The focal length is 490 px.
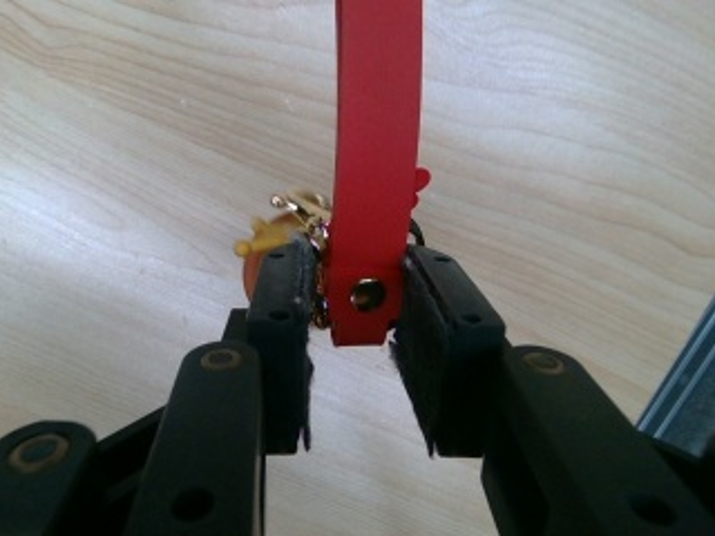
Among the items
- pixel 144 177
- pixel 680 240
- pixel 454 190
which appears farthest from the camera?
pixel 680 240

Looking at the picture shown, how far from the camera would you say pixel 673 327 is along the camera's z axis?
0.262m

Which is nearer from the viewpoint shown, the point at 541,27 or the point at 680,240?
the point at 541,27

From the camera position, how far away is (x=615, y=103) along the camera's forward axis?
0.769 feet

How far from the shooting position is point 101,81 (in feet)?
0.652

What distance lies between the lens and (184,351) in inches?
8.90

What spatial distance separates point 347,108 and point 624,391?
24.6 cm

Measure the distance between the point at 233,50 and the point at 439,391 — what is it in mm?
181

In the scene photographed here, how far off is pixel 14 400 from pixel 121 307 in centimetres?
7.2

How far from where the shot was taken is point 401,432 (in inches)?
9.93

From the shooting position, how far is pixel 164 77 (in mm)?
202

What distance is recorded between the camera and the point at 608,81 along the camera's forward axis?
0.232m

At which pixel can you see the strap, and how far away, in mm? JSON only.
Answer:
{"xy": [378, 144], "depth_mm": 89}

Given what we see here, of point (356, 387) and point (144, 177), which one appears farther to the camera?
point (356, 387)

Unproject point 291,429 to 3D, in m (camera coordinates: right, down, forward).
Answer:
(-0.011, 0.028, 0.082)

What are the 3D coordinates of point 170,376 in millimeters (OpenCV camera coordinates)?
(-91, 53, 228)

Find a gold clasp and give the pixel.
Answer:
(293, 211)

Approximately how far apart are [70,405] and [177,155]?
0.132 m

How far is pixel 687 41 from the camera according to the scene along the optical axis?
0.234m
